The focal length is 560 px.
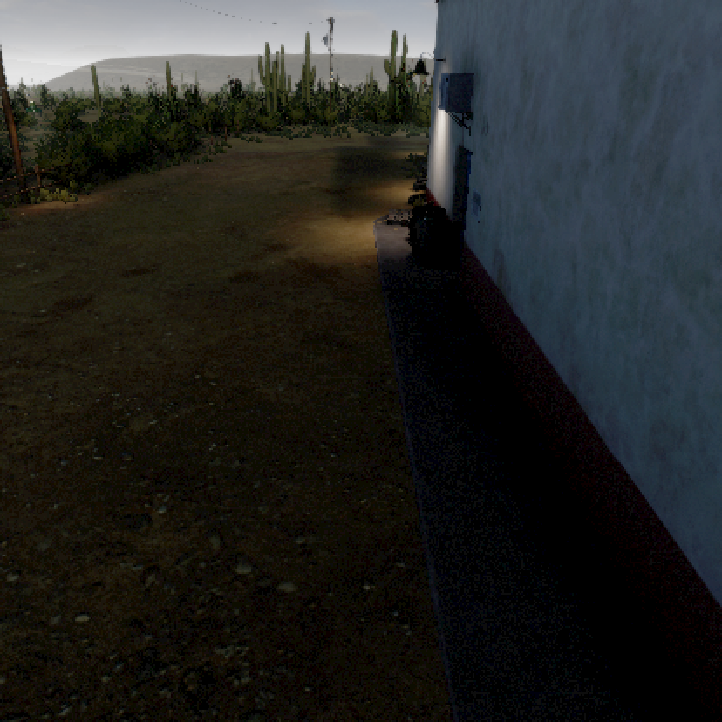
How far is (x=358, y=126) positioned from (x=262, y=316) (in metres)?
38.2

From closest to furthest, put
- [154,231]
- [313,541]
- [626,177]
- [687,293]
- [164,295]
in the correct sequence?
[687,293]
[626,177]
[313,541]
[164,295]
[154,231]

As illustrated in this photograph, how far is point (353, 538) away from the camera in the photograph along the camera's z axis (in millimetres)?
4565

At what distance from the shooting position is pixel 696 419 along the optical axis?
3.24m

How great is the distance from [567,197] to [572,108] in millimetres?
763

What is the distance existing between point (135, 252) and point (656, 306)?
32.4 ft

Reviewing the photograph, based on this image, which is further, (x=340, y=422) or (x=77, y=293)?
(x=77, y=293)

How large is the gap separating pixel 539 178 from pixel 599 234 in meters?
1.51

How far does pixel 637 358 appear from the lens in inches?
151

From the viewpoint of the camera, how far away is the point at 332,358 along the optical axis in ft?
23.2

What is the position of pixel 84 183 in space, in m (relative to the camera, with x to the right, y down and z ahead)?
(-8.81, -5.66, 16.79)

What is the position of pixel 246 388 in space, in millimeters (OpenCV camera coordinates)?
(-1317, 271, 6422)

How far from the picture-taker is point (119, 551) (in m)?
4.31

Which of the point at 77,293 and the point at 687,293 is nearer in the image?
the point at 687,293

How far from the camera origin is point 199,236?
38.4 feet

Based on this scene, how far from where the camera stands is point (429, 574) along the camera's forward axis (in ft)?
14.0

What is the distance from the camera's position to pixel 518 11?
237 inches

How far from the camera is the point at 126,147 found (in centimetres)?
1916

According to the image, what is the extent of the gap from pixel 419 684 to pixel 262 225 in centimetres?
1064

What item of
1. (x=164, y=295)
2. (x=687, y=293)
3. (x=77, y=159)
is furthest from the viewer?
(x=77, y=159)

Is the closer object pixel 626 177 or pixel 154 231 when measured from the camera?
pixel 626 177

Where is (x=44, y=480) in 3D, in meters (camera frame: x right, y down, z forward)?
(-2.78, 1.02, 4.96)

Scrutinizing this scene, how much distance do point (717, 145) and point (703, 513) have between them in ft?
6.47
